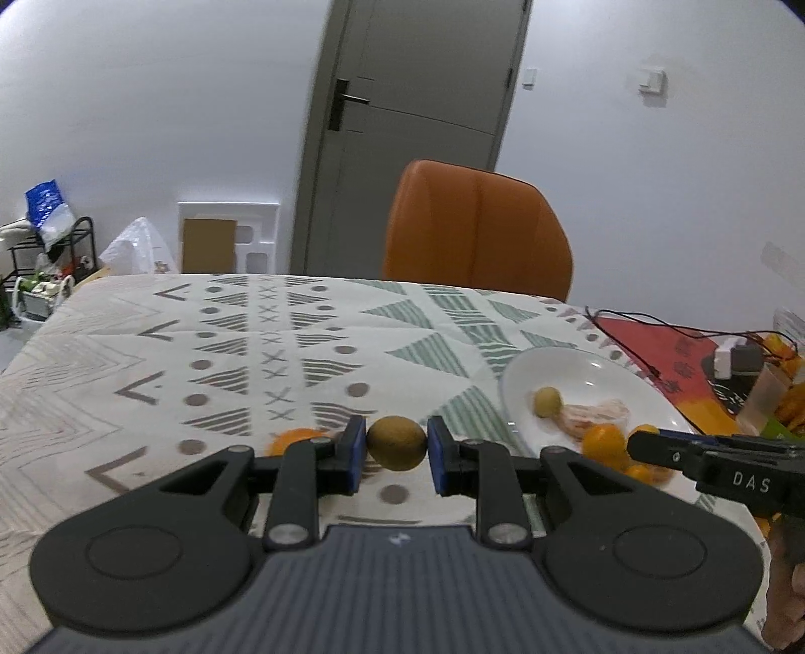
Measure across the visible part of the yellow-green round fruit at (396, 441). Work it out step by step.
True size ~ 2.1 cm
Edges: (396, 416), (396, 471)
Size in the image = 471 - 416 = 55 px
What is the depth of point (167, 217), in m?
1.376
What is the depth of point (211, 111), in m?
1.202
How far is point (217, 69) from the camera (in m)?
1.105
